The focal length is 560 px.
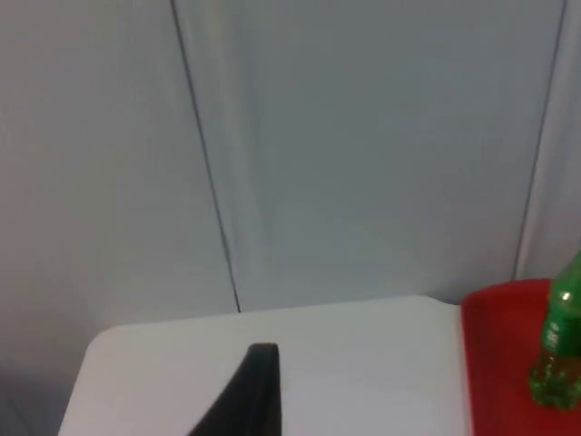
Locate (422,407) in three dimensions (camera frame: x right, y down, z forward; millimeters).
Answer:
(151, 211, 658)

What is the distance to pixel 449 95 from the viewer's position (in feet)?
2.048

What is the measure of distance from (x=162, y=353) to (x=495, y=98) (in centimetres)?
53.2

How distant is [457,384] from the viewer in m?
0.680

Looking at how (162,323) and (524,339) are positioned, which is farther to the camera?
(162,323)

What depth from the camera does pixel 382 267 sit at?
2.537 ft

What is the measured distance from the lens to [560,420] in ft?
2.058

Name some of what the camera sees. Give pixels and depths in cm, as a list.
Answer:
- standing bottle (558,350): 58.3 cm
- tray (495,382): 67.6 cm

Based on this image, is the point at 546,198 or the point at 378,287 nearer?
the point at 546,198

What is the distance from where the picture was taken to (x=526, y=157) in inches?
26.69

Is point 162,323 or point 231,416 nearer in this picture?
point 231,416

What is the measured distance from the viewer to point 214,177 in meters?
0.673

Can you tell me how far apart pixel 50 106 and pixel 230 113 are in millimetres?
194

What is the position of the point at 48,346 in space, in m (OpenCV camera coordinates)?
(-0.361, 0.174, 0.827)

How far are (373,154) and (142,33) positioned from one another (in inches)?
11.37

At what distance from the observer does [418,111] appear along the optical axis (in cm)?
63.5

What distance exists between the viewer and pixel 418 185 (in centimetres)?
69.5

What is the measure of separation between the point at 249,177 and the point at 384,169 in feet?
0.541
